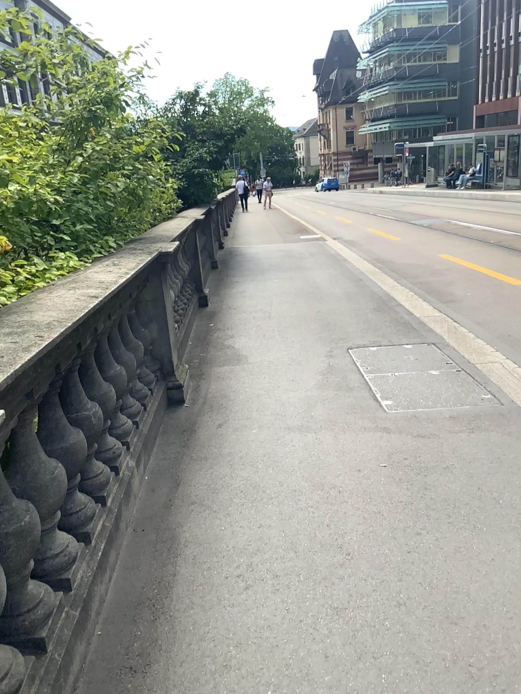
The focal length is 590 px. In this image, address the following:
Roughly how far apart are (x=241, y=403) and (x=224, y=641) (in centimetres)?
198

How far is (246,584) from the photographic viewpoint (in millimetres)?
2134

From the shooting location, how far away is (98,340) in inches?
96.6

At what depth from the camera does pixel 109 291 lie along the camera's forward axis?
6.88 ft

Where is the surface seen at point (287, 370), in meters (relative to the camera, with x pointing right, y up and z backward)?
(0.20, -0.17, -4.25)

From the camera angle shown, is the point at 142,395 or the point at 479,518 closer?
the point at 479,518

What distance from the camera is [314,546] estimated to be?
7.65 ft

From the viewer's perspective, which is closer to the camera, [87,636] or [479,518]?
[87,636]

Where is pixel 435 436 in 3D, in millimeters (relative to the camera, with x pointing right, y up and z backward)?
(933, -477, -3131)

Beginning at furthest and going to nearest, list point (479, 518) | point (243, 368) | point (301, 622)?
1. point (243, 368)
2. point (479, 518)
3. point (301, 622)

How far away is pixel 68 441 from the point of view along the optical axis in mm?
2005

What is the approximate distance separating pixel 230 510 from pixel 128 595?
2.05 feet

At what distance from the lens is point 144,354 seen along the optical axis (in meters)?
3.59

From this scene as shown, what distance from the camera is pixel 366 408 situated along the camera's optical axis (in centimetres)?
356

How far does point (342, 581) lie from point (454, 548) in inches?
18.8

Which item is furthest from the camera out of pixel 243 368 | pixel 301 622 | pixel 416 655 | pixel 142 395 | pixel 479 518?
pixel 243 368

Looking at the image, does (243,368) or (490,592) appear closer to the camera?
(490,592)

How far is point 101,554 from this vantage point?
6.90ft

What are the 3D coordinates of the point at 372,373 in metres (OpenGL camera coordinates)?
(0.78, -0.18, -4.08)

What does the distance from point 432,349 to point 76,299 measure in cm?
334

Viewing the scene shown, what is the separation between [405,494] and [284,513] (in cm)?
56

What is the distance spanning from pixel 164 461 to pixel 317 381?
4.38 feet

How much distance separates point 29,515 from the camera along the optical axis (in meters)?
1.50
